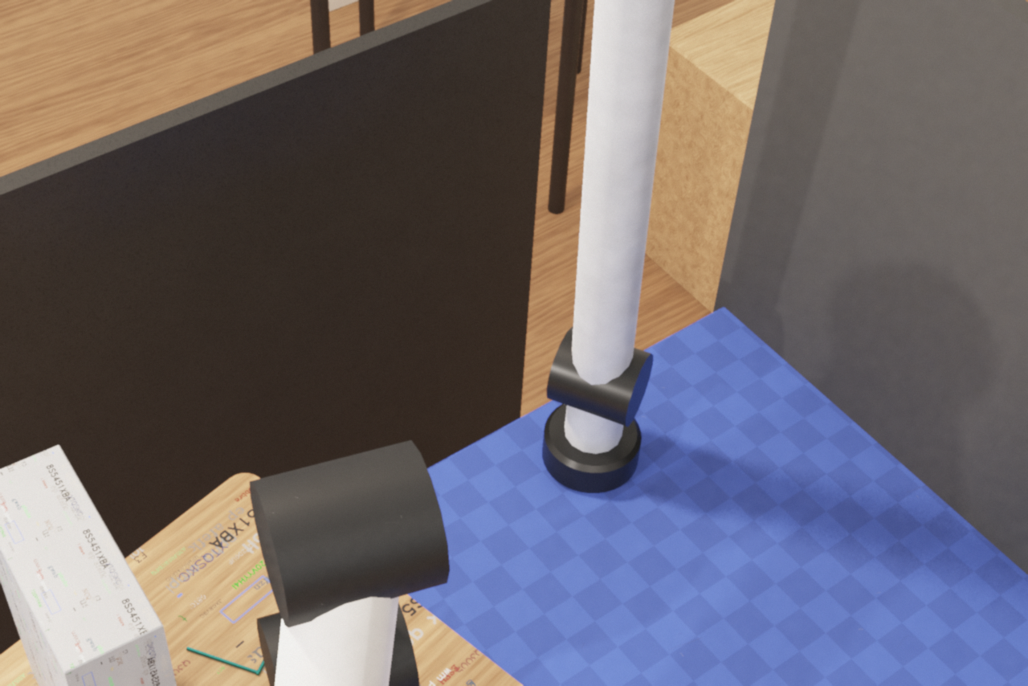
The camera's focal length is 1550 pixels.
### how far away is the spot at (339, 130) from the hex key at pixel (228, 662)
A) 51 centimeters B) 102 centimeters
A

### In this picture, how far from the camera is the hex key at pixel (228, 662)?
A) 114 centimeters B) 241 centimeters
A

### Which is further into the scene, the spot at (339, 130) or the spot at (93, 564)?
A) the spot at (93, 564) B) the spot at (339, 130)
B

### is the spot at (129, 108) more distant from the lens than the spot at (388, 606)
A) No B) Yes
B

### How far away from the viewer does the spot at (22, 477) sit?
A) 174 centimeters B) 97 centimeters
B

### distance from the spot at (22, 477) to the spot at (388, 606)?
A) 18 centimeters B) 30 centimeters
B

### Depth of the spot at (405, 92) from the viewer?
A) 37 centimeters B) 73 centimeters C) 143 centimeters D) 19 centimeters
C

